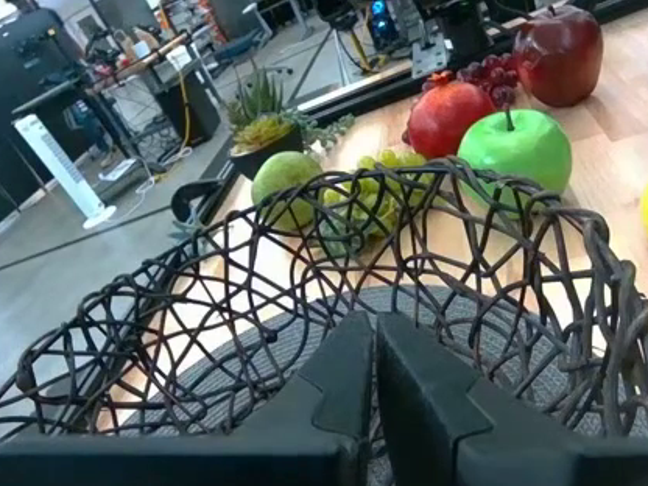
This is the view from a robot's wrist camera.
Question: What distance is the spot at 352,402 from the camera at?
Answer: 6.5 cm

Question: What distance is the spot at 539,419 from the camera at?
Answer: 6.1 cm

Question: What distance is the spot at 570,193 from the camera at?
Answer: 32.1 cm

